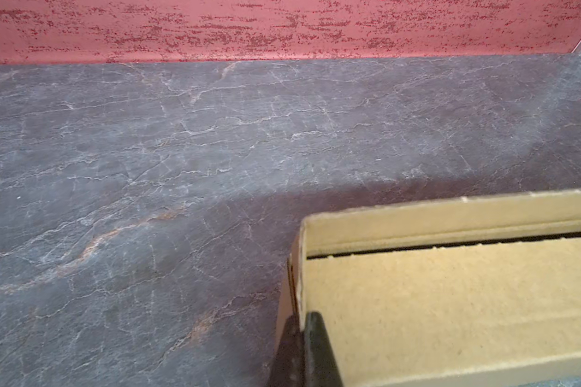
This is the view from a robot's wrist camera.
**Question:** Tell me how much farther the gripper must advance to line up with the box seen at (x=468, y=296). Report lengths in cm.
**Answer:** The box seen at (x=468, y=296): 1.7cm.

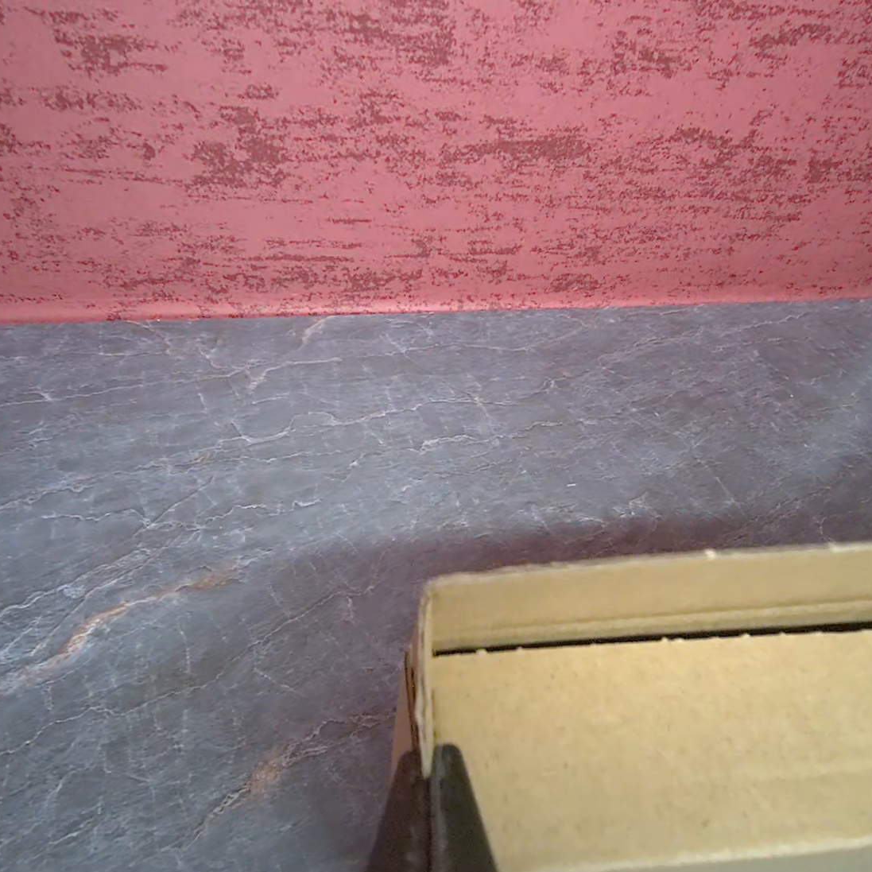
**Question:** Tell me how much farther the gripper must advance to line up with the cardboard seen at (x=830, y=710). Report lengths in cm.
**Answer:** The cardboard seen at (x=830, y=710): 4.2cm.

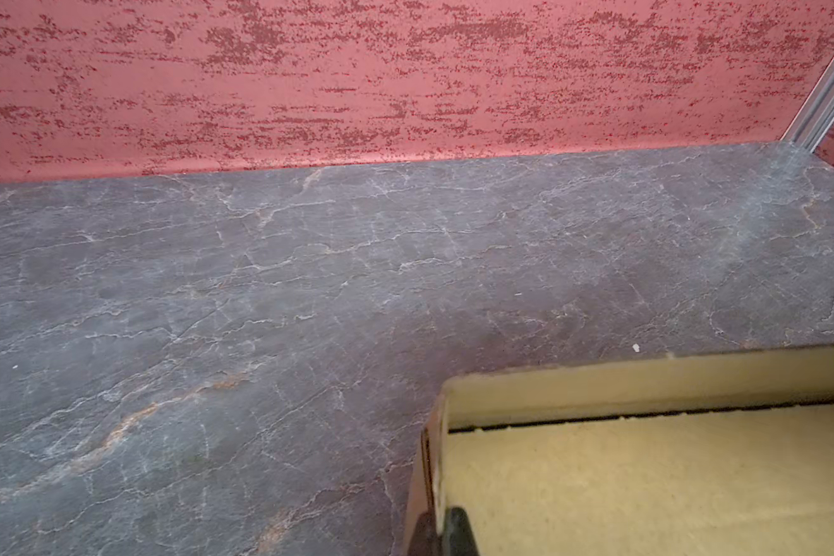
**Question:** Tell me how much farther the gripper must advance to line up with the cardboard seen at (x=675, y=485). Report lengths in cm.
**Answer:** The cardboard seen at (x=675, y=485): 1.5cm.

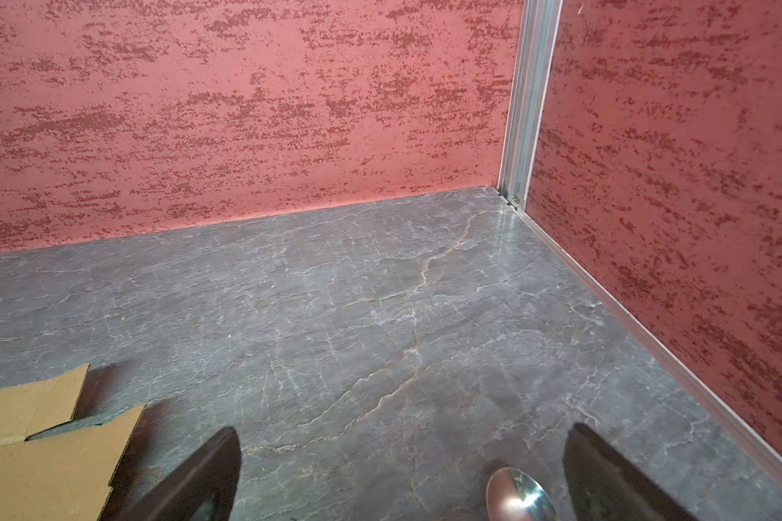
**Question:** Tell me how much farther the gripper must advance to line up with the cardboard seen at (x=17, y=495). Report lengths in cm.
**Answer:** The cardboard seen at (x=17, y=495): 5.5cm.

